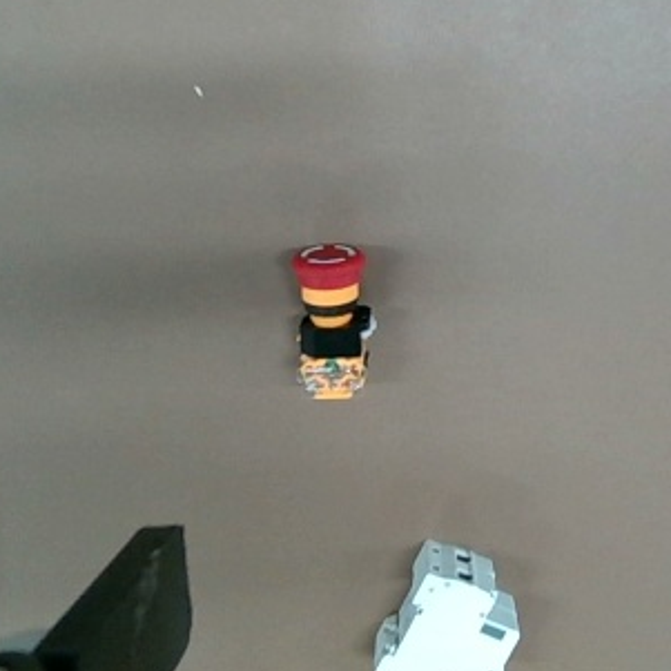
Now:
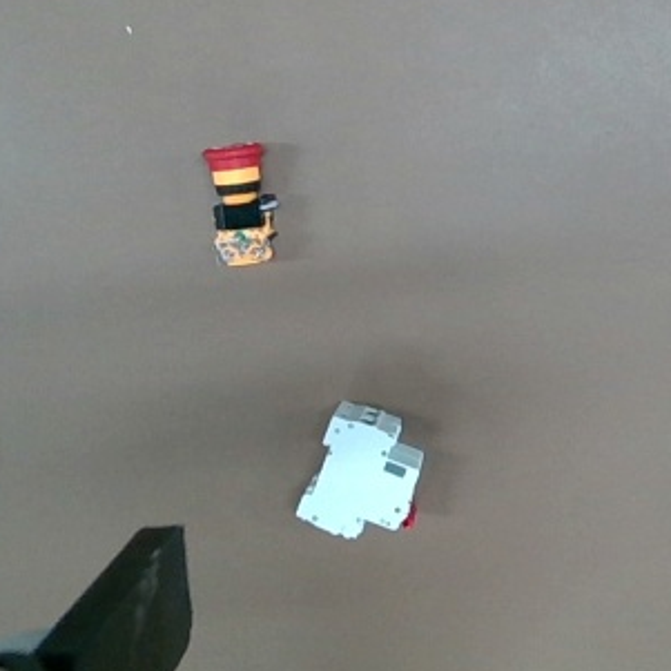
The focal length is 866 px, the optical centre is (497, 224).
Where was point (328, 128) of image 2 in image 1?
[442, 233]
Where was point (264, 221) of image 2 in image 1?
[361, 349]
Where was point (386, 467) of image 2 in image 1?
[483, 628]
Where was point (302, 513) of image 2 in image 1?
out of view
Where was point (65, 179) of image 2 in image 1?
[105, 271]
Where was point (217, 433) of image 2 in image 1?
[276, 570]
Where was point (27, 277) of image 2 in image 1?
[50, 384]
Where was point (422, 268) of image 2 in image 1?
[536, 400]
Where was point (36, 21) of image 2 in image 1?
[76, 71]
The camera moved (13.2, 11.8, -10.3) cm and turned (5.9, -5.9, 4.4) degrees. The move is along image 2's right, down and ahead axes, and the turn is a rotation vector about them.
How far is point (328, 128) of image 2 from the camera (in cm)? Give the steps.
In image 1: (442, 233)
Lens distortion: small
Corrected for the turn = (442, 233) rotated by (-5.9, 5.9, -4.4) degrees = (535, 323)
Shift in x = 535 - 328 = 207 px
Pixels from centre = 535 - 497 = 38 px
Depth = (focal length * move right - pixels from centre * move ahead) / shift = (866 * 13.2 - 38 * (-10.3)) / 207 = (11431.2 - (-391.4)) / 207 = 11822.6 / 207 = 57.1 cm
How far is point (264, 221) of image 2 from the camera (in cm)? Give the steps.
In image 1: (361, 349)
Lens distortion: small
Corrected for the turn = (361, 349) rotated by (-5.9, 5.9, -4.4) degrees = (463, 447)
Shift in y = 447 - 221 = 226 px
Pixels from centre = 447 - 224 = 223 px
Depth = (focal length * move down - pixels from centre * move ahead) / shift = (866 * 11.8 - 223 * (-10.3)) / 226 = (10218.8 - (-2296.9)) / 226 = 12515.7 / 226 = 55.4 cm
